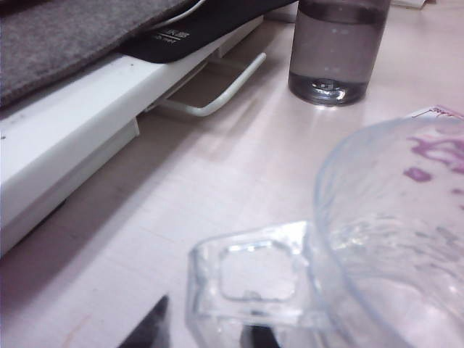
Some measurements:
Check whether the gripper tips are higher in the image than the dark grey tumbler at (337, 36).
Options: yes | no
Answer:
no
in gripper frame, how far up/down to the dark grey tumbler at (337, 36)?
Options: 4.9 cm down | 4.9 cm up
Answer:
4.9 cm up
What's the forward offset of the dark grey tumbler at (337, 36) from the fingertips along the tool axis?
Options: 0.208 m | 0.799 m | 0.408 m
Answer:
0.208 m
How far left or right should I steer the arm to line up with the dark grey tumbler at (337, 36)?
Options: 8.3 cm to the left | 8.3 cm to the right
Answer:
8.3 cm to the right
